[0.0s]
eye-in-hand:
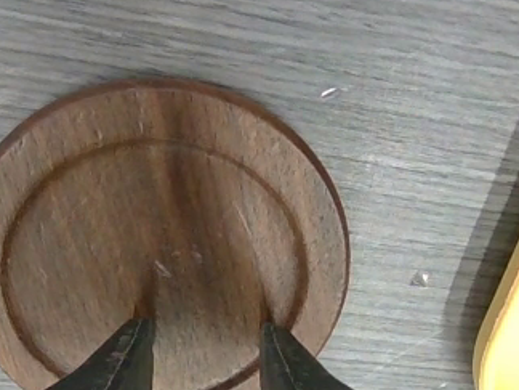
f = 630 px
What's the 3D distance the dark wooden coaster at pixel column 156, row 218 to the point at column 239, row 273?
Approx. 2cm
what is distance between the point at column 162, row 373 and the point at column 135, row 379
Approx. 4cm
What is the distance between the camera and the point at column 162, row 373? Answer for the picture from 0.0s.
Approx. 15cm
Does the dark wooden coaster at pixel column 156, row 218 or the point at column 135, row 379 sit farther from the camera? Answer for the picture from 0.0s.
The dark wooden coaster at pixel column 156, row 218
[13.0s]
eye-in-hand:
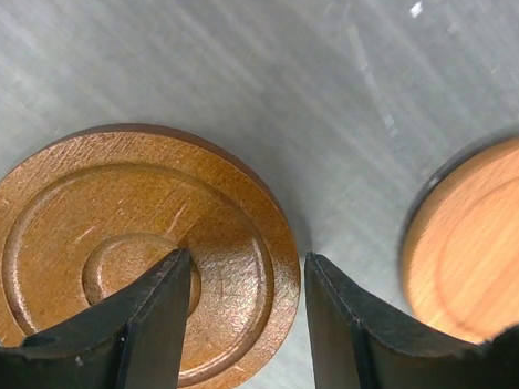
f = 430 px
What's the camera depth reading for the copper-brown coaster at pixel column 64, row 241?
Approx. 14cm
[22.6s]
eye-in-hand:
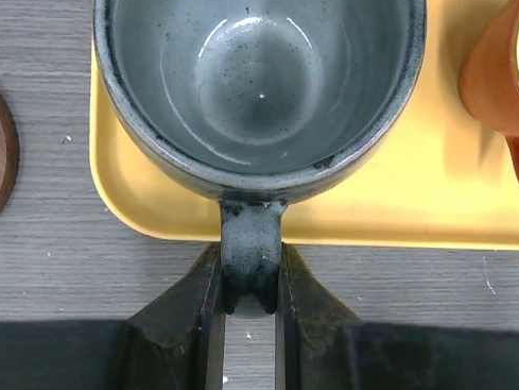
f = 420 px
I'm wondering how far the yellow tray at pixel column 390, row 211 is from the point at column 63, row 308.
Approx. 16cm
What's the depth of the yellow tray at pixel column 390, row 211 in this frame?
Approx. 20cm
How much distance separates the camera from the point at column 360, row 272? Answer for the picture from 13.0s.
Approx. 16cm
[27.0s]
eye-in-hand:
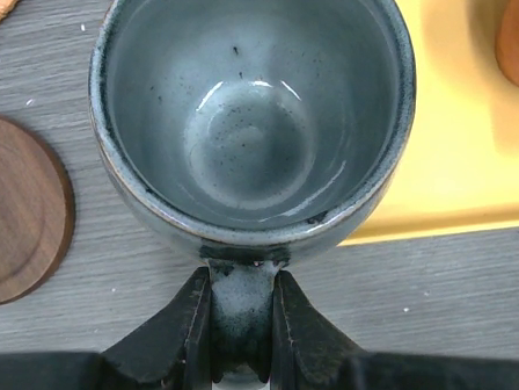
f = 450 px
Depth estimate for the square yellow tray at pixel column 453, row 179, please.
Approx. 21cm
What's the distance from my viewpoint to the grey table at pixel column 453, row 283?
Approx. 21cm
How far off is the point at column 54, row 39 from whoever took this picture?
Approx. 21cm
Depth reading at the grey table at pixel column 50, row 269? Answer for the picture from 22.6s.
Approx. 19cm
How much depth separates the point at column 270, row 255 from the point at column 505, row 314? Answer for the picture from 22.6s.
Approx. 9cm
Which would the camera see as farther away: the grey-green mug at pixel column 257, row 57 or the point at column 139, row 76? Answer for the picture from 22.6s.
The grey-green mug at pixel column 257, row 57
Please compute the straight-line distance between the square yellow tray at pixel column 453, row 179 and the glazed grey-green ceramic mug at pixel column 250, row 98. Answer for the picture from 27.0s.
Approx. 11cm
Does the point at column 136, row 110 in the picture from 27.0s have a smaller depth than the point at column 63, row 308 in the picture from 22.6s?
Yep
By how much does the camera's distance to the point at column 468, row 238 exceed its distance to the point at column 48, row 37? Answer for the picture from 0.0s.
Approx. 3cm
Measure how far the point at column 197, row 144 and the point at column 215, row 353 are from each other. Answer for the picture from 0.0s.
Approx. 5cm
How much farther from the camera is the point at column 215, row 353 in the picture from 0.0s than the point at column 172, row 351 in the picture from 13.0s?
3cm
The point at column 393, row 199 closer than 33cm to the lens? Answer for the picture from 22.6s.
Yep
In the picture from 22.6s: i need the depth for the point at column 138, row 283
Approx. 19cm
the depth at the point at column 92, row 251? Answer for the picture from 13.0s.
Approx. 14cm
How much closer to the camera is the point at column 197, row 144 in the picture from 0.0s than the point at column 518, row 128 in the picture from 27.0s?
8cm
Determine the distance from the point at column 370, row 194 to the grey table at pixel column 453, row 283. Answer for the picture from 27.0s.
Approx. 12cm
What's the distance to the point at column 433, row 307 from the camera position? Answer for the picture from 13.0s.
Approx. 16cm
